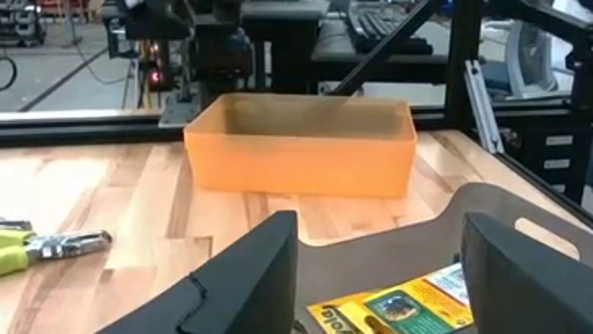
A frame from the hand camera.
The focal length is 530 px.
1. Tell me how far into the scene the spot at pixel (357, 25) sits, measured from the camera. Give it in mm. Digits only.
1136
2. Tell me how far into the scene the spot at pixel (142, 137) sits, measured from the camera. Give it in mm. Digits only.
744
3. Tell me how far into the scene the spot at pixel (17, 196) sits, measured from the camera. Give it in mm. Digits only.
584
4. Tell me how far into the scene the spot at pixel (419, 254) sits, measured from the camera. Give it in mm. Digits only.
403
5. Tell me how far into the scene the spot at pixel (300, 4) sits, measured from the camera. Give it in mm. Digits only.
1067
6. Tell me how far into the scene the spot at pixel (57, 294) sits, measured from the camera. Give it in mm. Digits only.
422
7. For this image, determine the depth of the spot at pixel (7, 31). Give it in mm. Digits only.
4348
